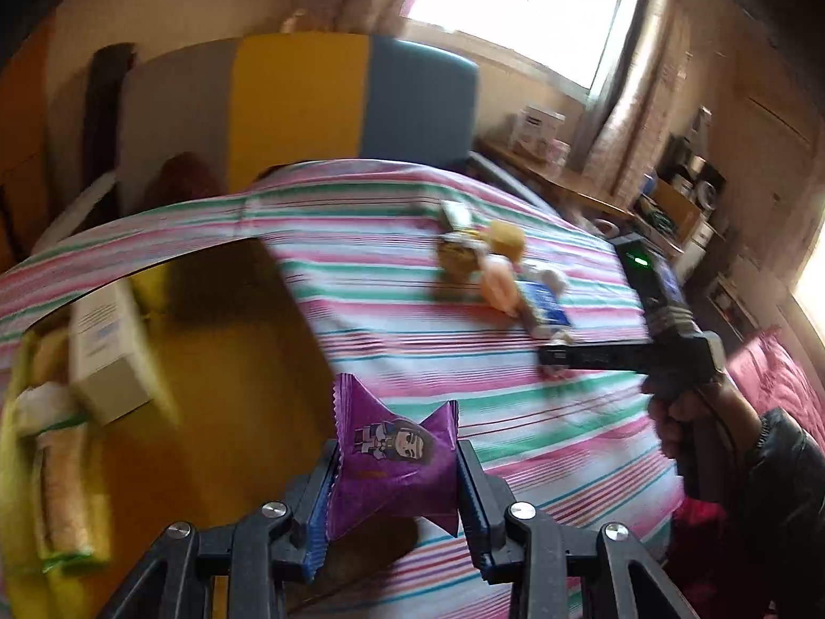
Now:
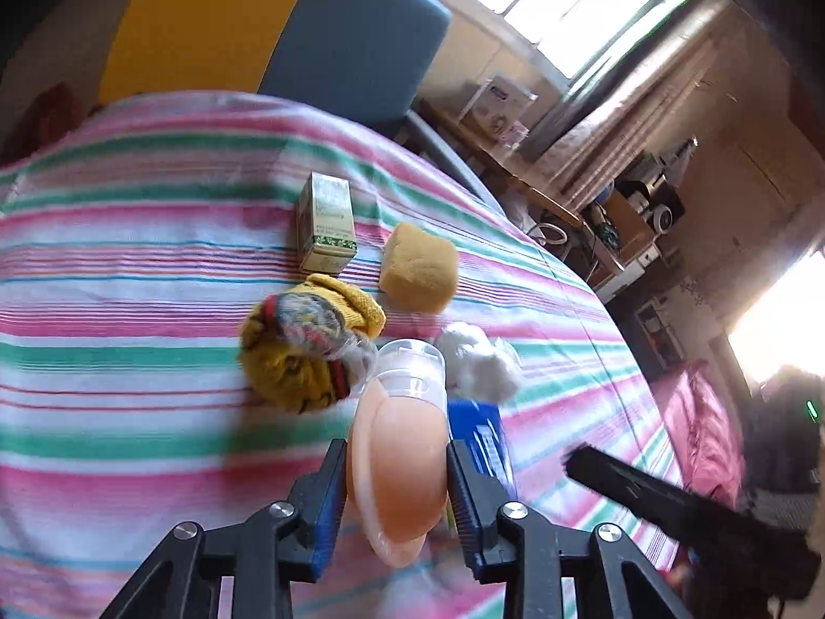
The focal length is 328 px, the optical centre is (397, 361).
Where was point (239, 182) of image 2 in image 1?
[407, 207]
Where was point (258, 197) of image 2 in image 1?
[417, 214]
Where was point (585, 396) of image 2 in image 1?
[626, 311]
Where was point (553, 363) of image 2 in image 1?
[598, 291]
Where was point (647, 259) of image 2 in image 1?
[703, 237]
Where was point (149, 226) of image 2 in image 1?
[367, 227]
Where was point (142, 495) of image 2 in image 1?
[406, 310]
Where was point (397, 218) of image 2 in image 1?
[489, 221]
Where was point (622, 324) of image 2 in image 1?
[694, 305]
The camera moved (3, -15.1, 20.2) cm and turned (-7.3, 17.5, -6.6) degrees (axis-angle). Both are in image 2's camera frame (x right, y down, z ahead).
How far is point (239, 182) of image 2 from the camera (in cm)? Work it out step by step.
Same point in image 1: (407, 207)
Lens distortion: too large to triangulate
Depth ≈ 20.0 cm
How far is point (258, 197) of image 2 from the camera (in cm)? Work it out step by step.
Same point in image 1: (417, 214)
Lens distortion: too large to triangulate
Depth ≈ 20.9 cm
